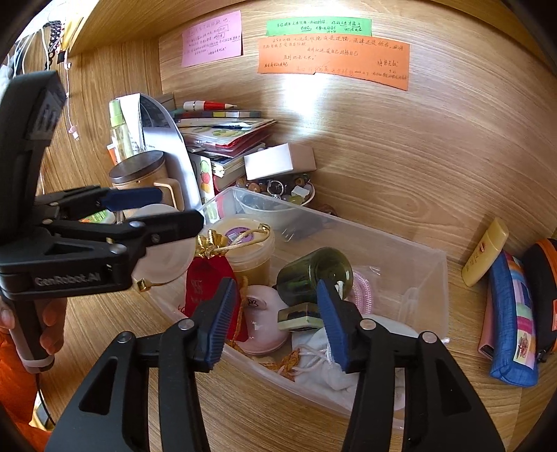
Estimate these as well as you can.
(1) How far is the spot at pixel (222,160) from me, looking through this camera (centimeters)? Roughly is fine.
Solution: 26 centimeters.
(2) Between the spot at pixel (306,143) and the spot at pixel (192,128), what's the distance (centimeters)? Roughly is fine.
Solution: About 16 centimeters.
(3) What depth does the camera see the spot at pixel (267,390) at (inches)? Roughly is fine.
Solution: The depth is 6 inches.
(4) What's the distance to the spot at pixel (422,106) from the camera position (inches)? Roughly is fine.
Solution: About 7 inches from the camera.
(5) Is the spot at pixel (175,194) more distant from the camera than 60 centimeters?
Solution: No
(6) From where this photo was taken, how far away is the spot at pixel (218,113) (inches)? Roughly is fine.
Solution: Its depth is about 11 inches.
